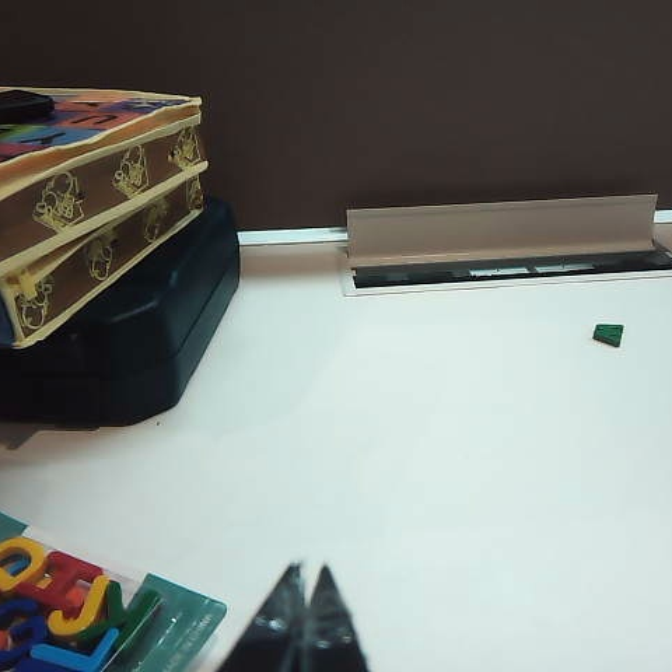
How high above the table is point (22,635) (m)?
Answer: Roughly 0.042 m.
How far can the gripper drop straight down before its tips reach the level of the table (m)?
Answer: Roughly 0.206 m.
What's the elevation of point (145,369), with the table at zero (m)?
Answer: Roughly 0.045 m.
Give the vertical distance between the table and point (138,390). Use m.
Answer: Roughly 0.029 m.
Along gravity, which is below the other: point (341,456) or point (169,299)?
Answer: Point (341,456).
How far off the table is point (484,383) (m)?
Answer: Roughly 0.000 m.
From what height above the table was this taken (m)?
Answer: Roughly 0.286 m.
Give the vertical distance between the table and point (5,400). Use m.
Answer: Roughly 0.024 m.
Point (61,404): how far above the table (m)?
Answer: Roughly 0.023 m.
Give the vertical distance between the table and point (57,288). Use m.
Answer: Roughly 0.109 m.
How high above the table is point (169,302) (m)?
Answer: Roughly 0.081 m.
